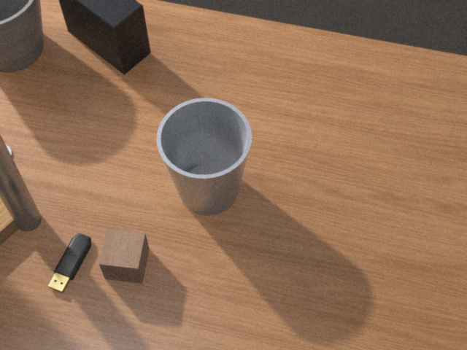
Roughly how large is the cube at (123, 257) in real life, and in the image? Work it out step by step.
Physical span ~ 4.0 cm
Opposite edges: (121, 281), (127, 230)
Span in pixels = sqrt((127 - 121)**2 + (281 - 230)**2) = 51 px
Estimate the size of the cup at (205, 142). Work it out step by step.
Physical span ~ 9.0 cm
Opposite edges: (186, 100), (233, 202)
Span in pixels = sqrt((233 - 186)**2 + (202 - 100)**2) = 112 px
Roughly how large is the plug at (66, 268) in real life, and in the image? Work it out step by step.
Physical span ~ 4.8 cm
Opposite edges: (55, 289), (85, 235)
Span in pixels = sqrt((85 - 55)**2 + (289 - 235)**2) = 62 px
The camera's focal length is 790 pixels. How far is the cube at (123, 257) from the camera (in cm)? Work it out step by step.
Distance = focal length * physical span / span in pixels = 790 * 4.0 / 51 = 62.0 cm
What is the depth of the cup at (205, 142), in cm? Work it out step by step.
Distance = focal length * physical span / span in pixels = 790 * 9.0 / 112 = 63.5 cm
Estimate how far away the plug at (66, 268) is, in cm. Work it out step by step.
Distance = focal length * physical span / span in pixels = 790 * 4.8 / 62 = 61.2 cm
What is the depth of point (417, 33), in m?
1.094
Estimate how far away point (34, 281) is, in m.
0.604
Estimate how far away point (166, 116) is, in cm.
58.2
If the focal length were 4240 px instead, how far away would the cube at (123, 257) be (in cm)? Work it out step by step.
Distance = focal length * physical span / span in pixels = 4240 * 4.0 / 51 = 332.5 cm
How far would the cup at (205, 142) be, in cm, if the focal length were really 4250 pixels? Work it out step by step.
Distance = focal length * physical span / span in pixels = 4250 * 9.0 / 112 = 341.5 cm
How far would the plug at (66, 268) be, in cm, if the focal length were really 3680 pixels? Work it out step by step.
Distance = focal length * physical span / span in pixels = 3680 * 4.8 / 62 = 284.9 cm
